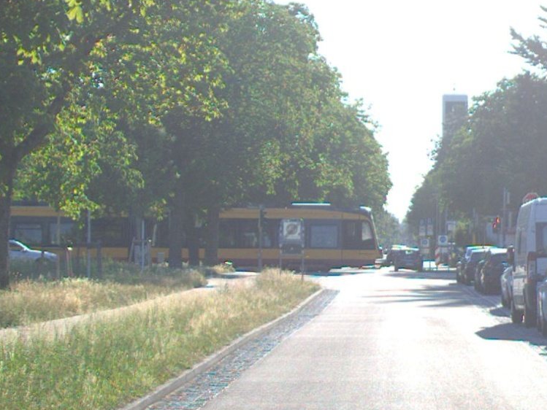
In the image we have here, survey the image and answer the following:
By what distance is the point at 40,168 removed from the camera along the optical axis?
51842 mm

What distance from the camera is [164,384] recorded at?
2465 centimetres

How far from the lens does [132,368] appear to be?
25.2 metres

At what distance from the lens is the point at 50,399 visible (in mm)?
19969

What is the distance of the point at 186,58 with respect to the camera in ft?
168
